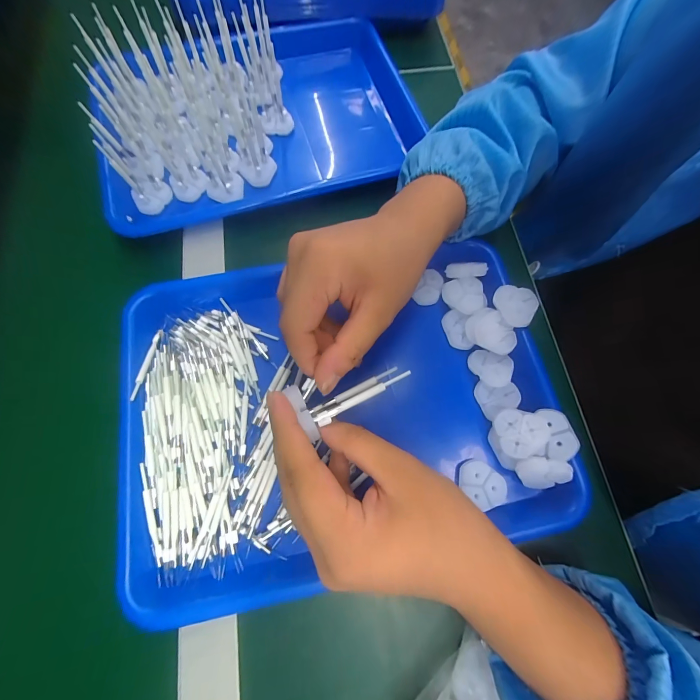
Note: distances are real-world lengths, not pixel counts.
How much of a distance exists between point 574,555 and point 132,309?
0.41m

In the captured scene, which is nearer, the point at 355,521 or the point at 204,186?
the point at 355,521

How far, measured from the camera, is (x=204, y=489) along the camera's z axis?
0.781ft

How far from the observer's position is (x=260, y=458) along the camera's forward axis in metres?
0.25

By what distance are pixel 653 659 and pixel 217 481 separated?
0.866 feet

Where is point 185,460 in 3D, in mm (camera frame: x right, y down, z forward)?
(-120, 81, 236)

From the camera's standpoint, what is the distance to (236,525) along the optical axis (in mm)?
234

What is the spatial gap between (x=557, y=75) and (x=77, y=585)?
1.10 m

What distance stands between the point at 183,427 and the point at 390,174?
302 mm

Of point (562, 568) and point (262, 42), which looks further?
point (262, 42)

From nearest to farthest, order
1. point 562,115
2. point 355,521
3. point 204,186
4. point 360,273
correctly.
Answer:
1. point 355,521
2. point 360,273
3. point 562,115
4. point 204,186

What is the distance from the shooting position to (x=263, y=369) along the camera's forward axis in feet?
0.91

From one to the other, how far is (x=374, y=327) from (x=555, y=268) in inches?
10.11

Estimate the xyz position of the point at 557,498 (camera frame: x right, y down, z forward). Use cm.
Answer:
(15.3, 11.0, 23.8)

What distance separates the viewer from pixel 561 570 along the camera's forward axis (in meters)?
0.21

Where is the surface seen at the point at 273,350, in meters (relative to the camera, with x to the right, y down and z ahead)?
(-0.067, 0.000, 0.285)

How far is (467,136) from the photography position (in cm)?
24.2

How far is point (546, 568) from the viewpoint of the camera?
0.724ft

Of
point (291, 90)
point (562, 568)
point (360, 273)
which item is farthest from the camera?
point (291, 90)

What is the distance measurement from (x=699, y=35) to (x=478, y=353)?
22.7cm

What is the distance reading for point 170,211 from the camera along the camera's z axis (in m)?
0.33

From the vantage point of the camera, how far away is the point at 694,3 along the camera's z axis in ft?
0.60

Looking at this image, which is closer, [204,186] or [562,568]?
[562,568]
